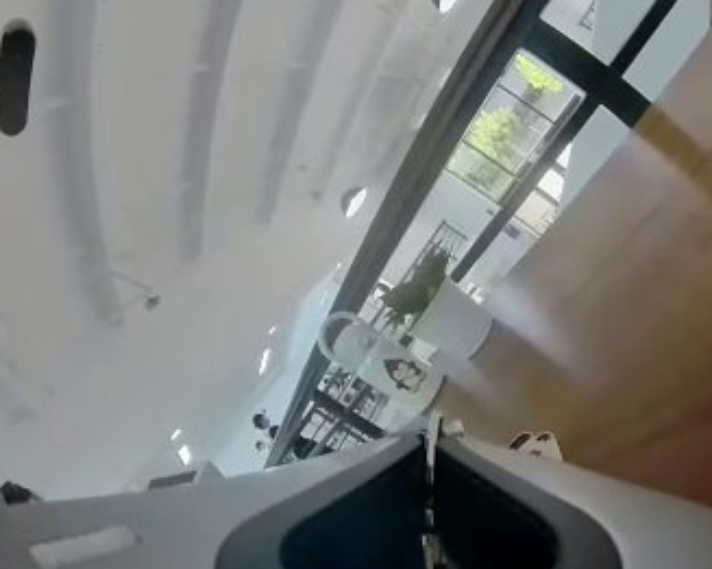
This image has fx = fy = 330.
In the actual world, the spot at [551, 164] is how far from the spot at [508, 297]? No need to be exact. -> Roughly 1 foot
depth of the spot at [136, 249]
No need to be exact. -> Roughly 12 feet
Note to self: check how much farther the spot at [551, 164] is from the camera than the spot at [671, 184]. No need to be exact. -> Roughly 1 foot
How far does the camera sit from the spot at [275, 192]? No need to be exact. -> Roughly 17 feet
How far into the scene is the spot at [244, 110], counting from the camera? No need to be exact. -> Roughly 12 feet
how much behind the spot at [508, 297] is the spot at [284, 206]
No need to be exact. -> Roughly 17 feet
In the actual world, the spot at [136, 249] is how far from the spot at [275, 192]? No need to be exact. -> Roughly 7 feet
